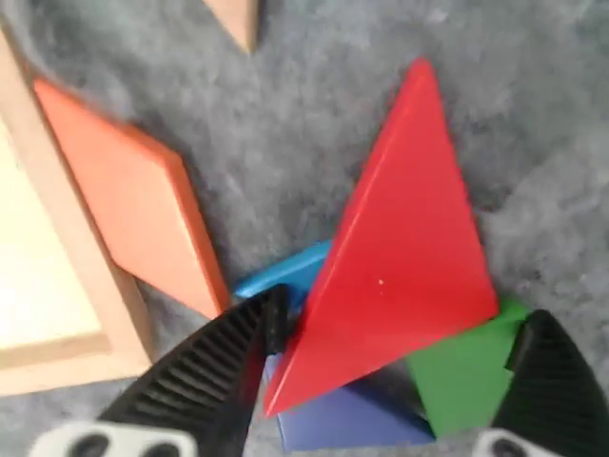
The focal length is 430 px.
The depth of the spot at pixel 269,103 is 11cm.
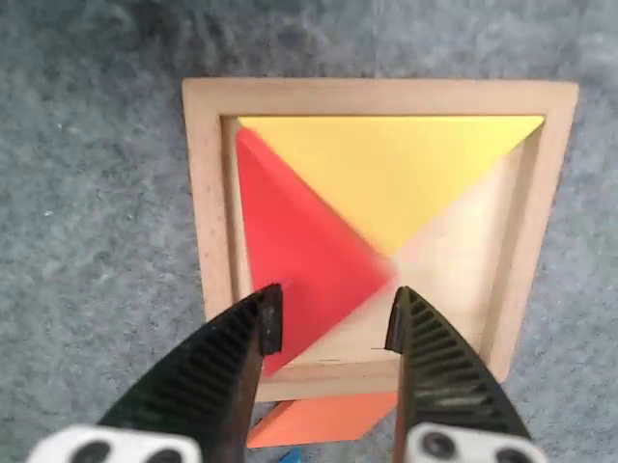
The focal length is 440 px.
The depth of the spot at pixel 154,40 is 13cm.
